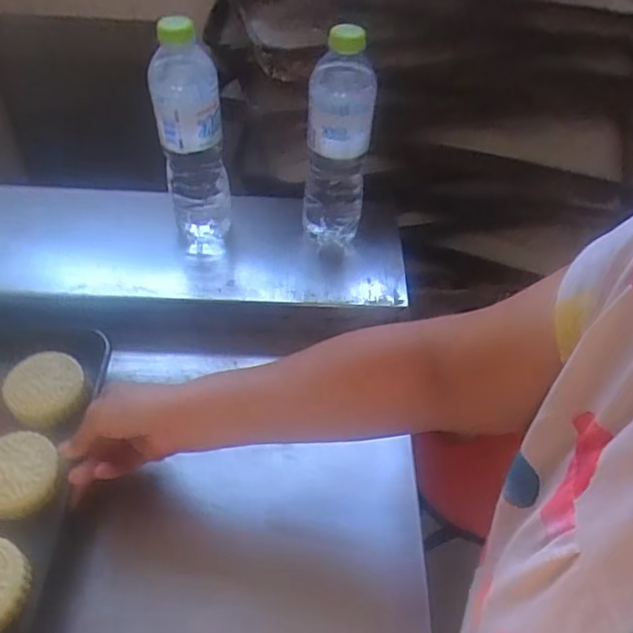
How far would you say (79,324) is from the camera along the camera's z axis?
2.060ft

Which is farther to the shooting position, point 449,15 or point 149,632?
point 449,15

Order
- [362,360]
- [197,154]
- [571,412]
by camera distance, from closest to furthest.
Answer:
[571,412]
[362,360]
[197,154]

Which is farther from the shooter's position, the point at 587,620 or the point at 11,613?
the point at 11,613

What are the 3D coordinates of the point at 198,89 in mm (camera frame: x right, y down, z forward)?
(-108, -209, 551)

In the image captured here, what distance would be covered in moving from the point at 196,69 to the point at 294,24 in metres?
0.237

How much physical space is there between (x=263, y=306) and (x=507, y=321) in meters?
0.315

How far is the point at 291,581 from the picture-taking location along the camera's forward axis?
1.698 ft

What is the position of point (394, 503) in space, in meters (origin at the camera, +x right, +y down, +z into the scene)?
(0.071, 0.170, 0.544)

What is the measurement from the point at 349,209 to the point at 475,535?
582 mm

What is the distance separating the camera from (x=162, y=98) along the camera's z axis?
536 millimetres

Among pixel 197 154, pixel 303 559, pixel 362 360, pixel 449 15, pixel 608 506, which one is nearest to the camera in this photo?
pixel 608 506

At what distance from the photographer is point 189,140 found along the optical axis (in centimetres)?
57.2

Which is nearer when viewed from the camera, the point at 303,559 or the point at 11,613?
the point at 11,613

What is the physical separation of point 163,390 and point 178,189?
0.811 feet

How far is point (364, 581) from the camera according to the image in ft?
1.712

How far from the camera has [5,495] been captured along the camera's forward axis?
491mm

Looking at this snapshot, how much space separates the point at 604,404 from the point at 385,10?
56.2 centimetres

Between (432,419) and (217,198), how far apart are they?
368 mm

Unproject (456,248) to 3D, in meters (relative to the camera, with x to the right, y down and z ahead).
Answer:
(0.220, -0.107, 0.942)

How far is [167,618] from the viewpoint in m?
0.486

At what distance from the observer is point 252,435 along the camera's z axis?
46.2 centimetres

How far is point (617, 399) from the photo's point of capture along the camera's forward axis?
25.5cm
